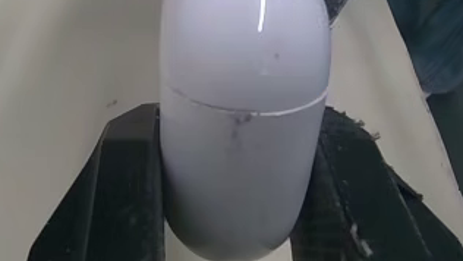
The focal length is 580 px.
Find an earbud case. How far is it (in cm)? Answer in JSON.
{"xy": [245, 104], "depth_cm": 6.3}
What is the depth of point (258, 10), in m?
0.064
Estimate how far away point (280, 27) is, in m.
0.063
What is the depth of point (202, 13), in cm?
6.5
